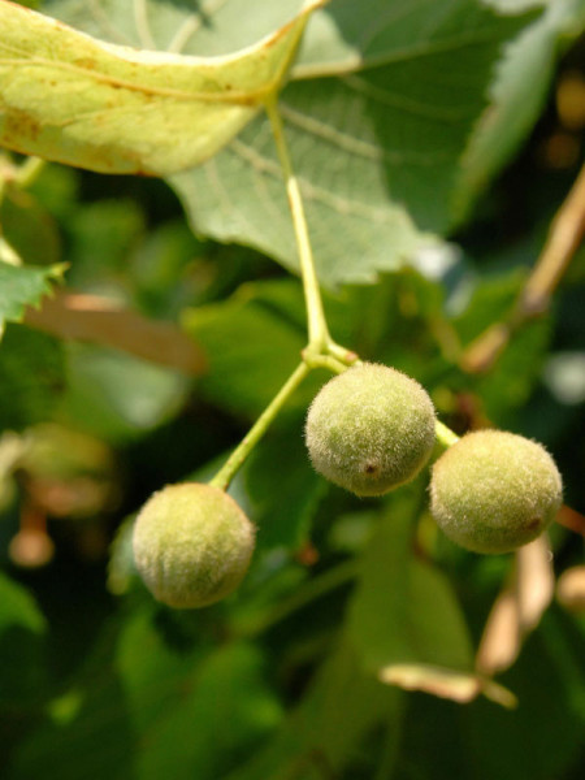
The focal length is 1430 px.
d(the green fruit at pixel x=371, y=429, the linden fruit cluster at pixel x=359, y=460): 0.002 m
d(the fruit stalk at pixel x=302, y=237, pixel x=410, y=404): 0.023 m
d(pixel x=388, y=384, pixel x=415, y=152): 0.047 m
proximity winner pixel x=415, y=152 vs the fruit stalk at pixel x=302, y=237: the fruit stalk at pixel x=302, y=237
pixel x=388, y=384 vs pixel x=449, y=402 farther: pixel x=449, y=402
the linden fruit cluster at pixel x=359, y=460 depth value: 0.091 m
